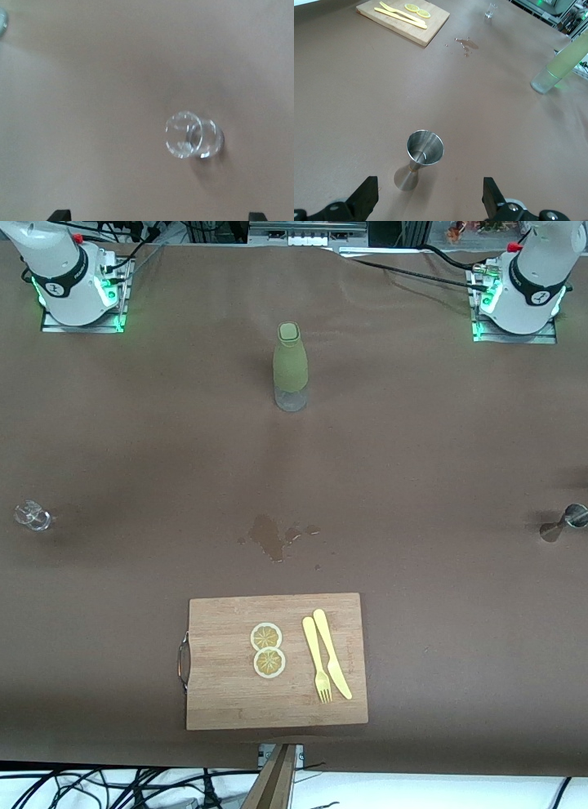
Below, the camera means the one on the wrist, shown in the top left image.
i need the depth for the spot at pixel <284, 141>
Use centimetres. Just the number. 30.9
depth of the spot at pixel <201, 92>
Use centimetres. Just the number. 38.0
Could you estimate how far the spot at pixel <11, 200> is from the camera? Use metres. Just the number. 0.588
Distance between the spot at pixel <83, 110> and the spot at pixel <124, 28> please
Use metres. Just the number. 0.150
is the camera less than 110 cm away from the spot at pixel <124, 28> Yes.
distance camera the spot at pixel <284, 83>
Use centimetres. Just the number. 31.8
